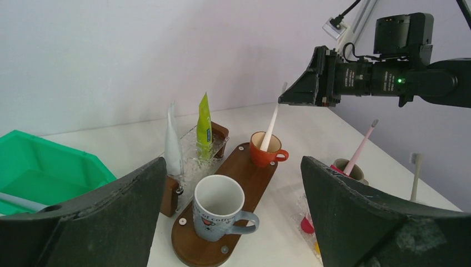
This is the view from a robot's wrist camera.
left/right distance from the fingertips to the oval wooden tray seen at (231, 169)
[inches]
left: 0.3
Is the small orange cup seen at (265, 155) less than 24 in away from the gripper tips or not? (yes/no)
yes
Ignoring left-right and up-down, how far ahead of the fingers along the gripper's axis is the oval wooden tray seen at (231, 169)? [inches]
6.8
